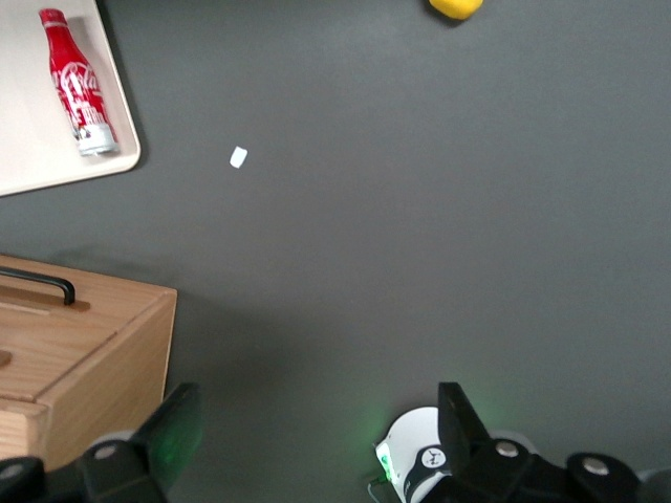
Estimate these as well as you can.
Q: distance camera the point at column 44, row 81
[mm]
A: 581 millimetres
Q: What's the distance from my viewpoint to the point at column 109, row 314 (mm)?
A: 523 millimetres
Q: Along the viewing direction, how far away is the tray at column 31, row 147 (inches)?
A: 23.6 inches
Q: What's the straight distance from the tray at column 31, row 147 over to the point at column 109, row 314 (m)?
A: 0.298 metres
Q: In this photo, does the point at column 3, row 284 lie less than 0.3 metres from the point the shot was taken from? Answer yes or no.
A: No
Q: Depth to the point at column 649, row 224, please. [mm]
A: 676 millimetres
